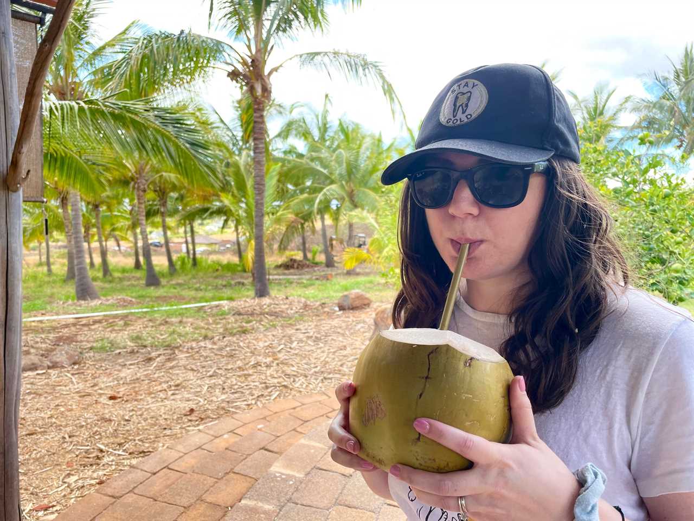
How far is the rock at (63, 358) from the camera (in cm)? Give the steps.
Edges: (46, 359), (80, 355)
Real size ≈ 32.3 cm
Apparent size = √((80 - 46)² + (359 - 355)²) = 34 px
Focal length ≈ 460 px
Depth = focal length × real size / apparent size = 460 × 32.3 / 34 = 437.0 cm
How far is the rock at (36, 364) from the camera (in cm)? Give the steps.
Edges: (21, 363), (47, 363)
Real size ≈ 23.6 cm
Apparent size = 47 - 21 = 26 px
Depth = focal length × real size / apparent size = 460 × 23.6 / 26 = 417.5 cm
